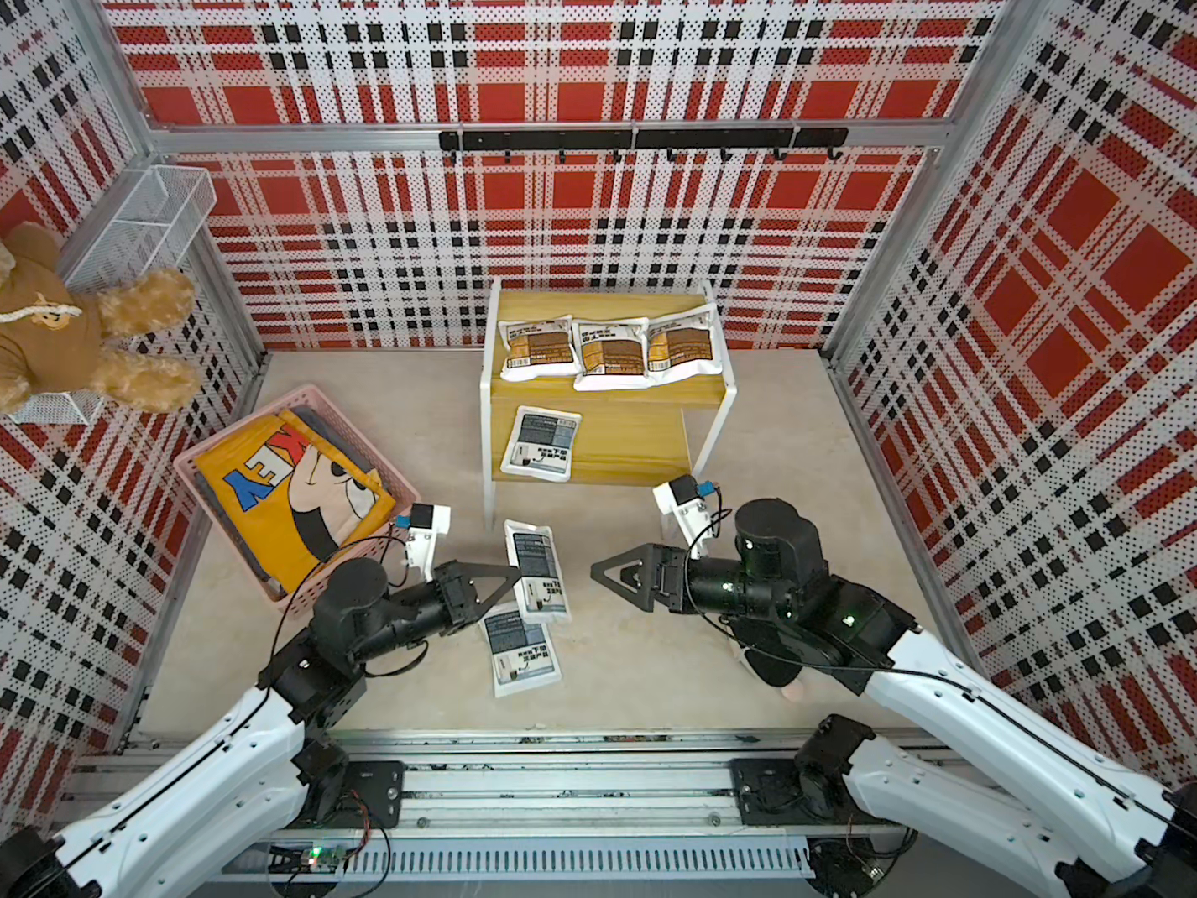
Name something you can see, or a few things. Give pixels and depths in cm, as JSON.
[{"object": "green circuit board", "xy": [319, 859], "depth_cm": 70.2}, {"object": "yellow printed cloth", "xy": [299, 497], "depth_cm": 94.9}, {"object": "black hook rail", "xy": [613, 140], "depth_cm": 91.4}]
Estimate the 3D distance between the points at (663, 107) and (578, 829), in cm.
97.6
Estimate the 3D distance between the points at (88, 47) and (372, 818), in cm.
103.3
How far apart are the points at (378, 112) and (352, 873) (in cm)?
99.0
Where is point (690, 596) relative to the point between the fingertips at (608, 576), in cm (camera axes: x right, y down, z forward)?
7.4, 0.0, -7.6
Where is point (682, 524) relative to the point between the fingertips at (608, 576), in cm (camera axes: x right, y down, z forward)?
7.3, -6.8, -4.7
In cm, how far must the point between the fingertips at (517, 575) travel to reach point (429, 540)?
11.2
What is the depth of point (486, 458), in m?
0.813
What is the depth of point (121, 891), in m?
0.429
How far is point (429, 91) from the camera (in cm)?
88.1
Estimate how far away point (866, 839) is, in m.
0.725
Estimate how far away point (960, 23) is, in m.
0.825
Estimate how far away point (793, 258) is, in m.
1.125
